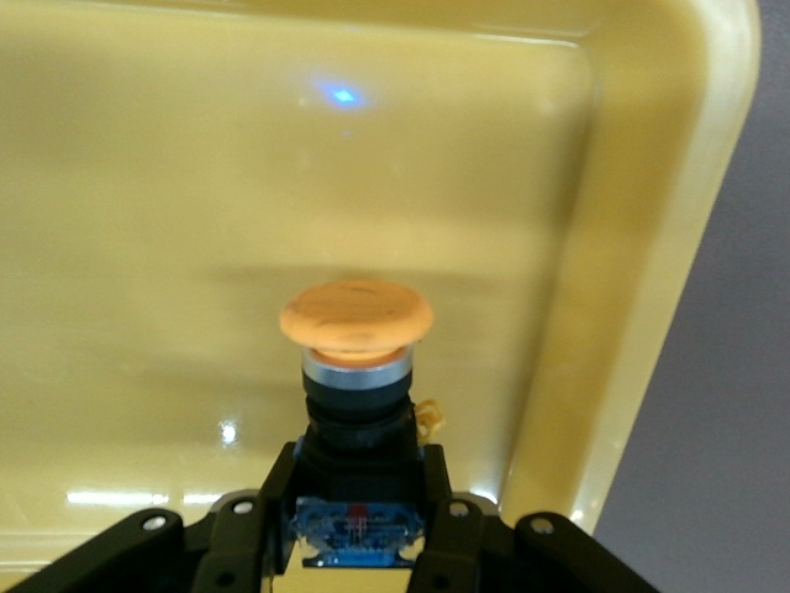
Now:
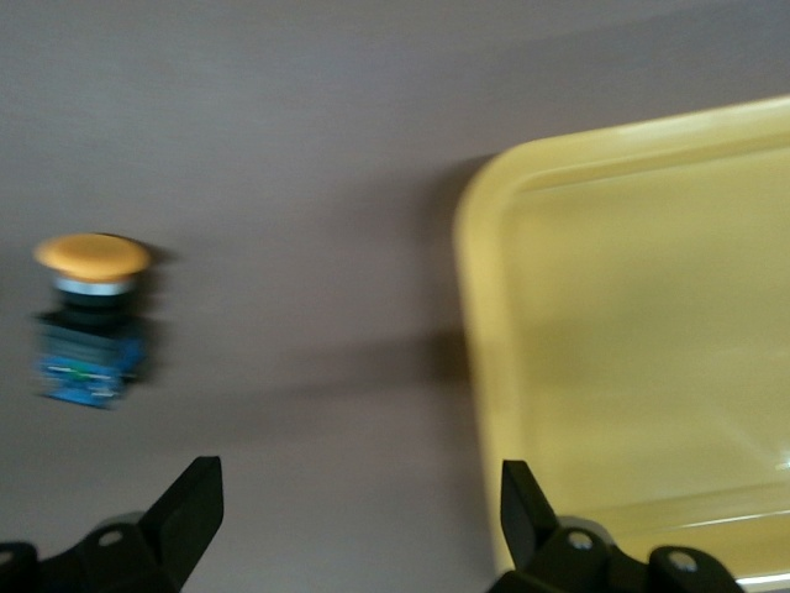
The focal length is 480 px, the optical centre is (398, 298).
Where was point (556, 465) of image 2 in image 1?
out of view
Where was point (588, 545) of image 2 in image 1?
on the gripper
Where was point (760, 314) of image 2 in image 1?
[77, 306]
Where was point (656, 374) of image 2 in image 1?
out of view
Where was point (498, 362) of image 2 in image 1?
out of view
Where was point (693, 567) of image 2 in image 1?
on the gripper
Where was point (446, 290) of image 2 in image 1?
out of view
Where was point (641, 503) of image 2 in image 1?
out of view
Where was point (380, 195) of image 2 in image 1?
out of view
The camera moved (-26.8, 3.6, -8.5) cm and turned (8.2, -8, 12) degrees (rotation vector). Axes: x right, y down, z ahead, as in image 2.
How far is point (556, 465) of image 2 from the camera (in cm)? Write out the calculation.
Same point in image 1: out of view, so can't triangulate
Depth: about 27.5 cm
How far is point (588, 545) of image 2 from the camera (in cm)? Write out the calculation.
Same point in image 1: it moves with the camera, so can't triangulate
Depth: about 10.2 cm
